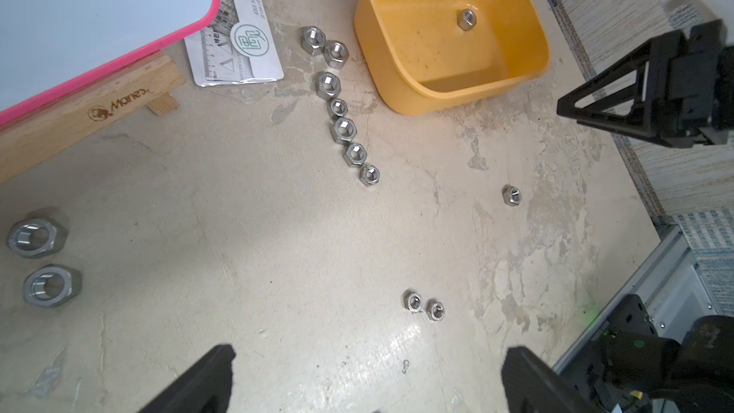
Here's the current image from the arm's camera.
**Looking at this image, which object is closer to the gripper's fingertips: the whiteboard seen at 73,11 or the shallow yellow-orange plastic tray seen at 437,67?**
whiteboard

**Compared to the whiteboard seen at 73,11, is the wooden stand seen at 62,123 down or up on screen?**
down

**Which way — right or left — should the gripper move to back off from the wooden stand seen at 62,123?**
right

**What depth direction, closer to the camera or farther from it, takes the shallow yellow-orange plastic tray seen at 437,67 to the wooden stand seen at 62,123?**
closer

